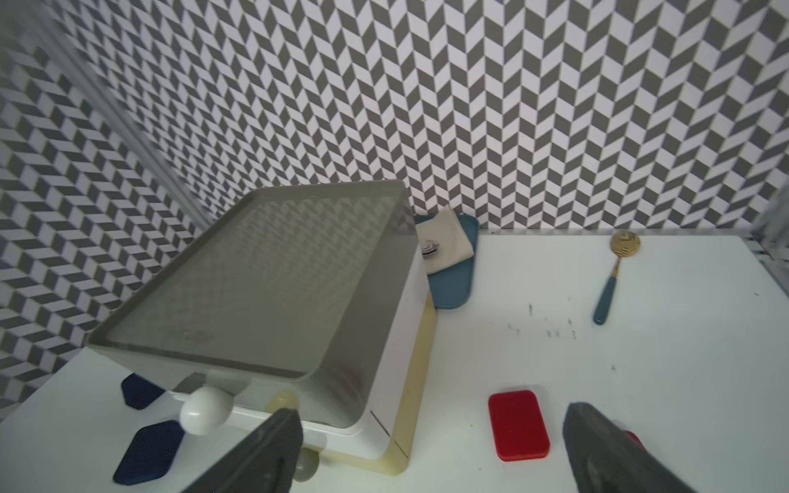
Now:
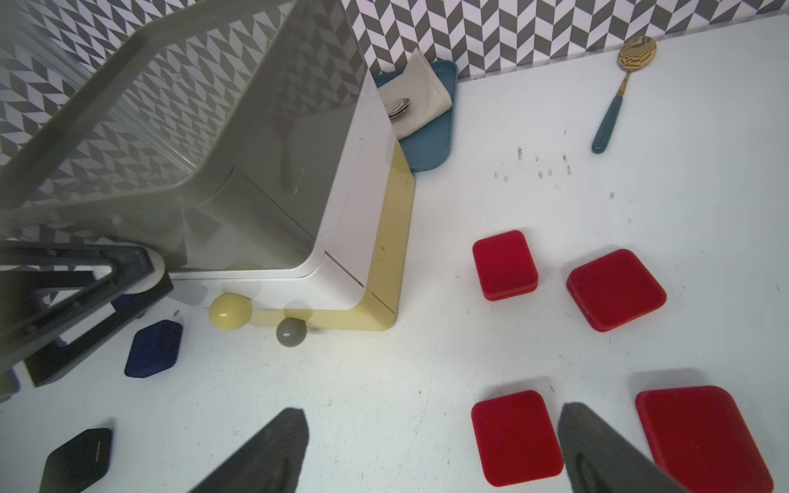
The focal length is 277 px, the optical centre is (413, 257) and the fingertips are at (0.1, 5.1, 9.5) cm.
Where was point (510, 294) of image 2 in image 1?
[523, 457]
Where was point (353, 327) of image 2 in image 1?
[366, 467]
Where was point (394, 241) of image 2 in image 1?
[416, 381]
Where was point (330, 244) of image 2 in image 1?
[373, 403]
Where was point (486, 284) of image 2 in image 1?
[500, 443]
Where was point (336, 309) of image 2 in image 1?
[361, 455]
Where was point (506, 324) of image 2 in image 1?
[517, 486]
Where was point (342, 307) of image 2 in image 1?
[370, 456]
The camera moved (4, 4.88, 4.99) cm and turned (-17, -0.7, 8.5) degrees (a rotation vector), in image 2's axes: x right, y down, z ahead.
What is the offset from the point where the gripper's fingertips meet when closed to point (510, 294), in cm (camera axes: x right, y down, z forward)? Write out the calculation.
Match in image 1: (523, 457)
Lens distortion: small, but non-square pixels can throw off triangulation
Depth ~ 26.4 cm
Right of the camera ~ 9.2 cm
Down from the camera ~ 3.2 cm
Offset = (right, down, depth) - fingertips = (9.2, 3.2, 26.4) - (0.1, 5.1, 9.5) = (9.1, -1.9, 16.9) cm
Would the fingertips close on that exact spot? no
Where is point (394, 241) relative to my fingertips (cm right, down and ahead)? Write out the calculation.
Match in image 1: (416, 381)
Lens distortion: small, but non-square pixels can throw off triangulation
Depth ~ 29.7 cm
Right of the camera = (x - centre x) * depth / focal length = (394 - 413) * 29.7 / 277 = -2.0 cm
Down from the camera = (y - centre y) * depth / focal length = (241 - 257) * 29.7 / 277 = -1.7 cm
Offset = (right, down, depth) - fingertips = (-2.0, -1.7, 29.7) - (0.1, 5.1, 9.5) = (-2.1, -6.8, 20.2) cm
Would the fingertips close on that exact spot? no
